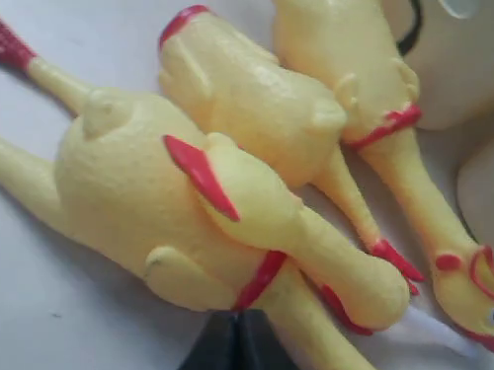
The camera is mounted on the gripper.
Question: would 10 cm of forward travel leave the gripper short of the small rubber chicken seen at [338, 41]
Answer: yes

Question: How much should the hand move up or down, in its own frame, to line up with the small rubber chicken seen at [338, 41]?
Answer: up: 2.6 in

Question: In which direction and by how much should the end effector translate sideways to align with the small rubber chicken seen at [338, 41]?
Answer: right: 2.7 in

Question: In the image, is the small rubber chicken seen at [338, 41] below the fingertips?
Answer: no

